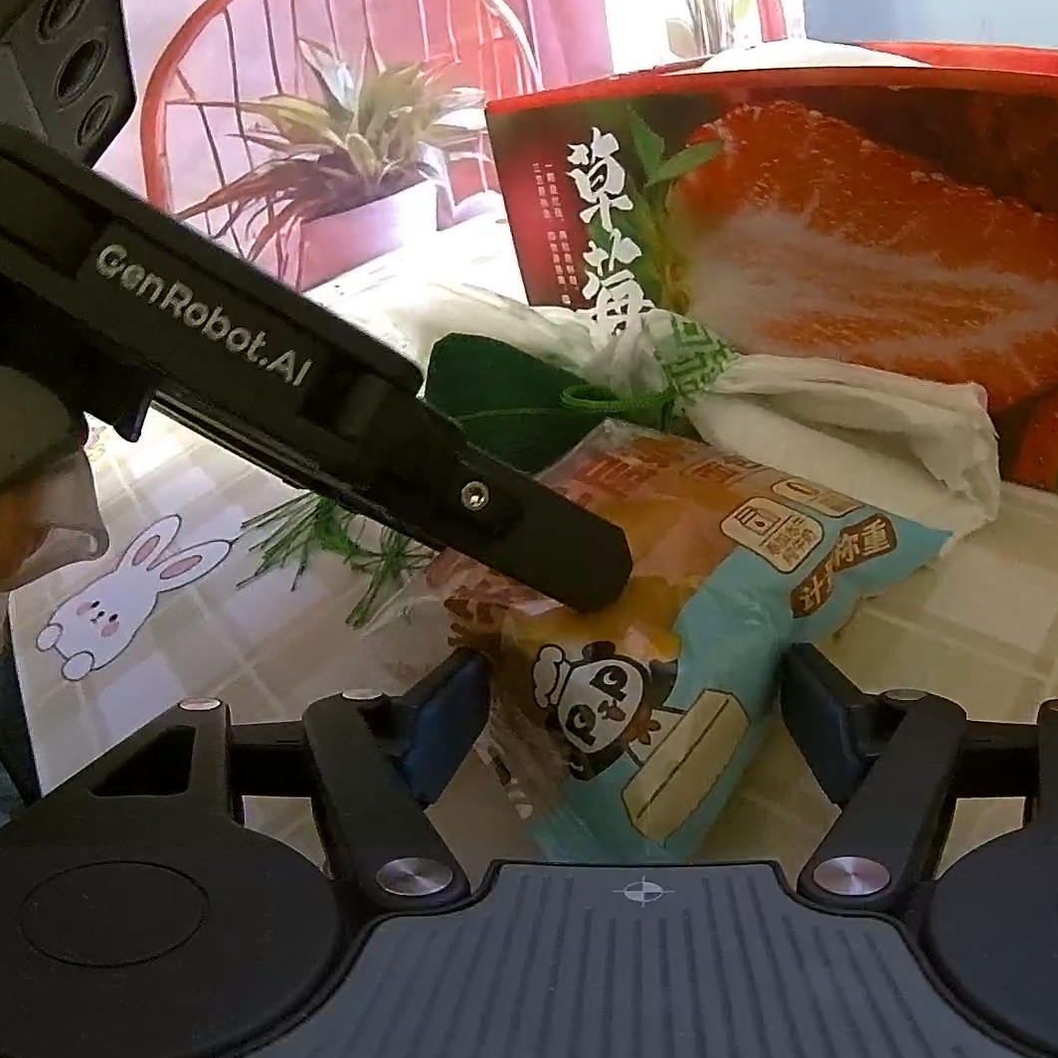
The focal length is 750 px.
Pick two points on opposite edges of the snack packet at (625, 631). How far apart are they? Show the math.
Actual size: about 8.5 cm
Edge pixels: (503, 781), (761, 465)
Size in the image = sqrt((761 - 503)^2 + (781 - 465)^2) = 408 px
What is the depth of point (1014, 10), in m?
1.408
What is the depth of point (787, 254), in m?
0.230
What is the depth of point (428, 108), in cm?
61.5
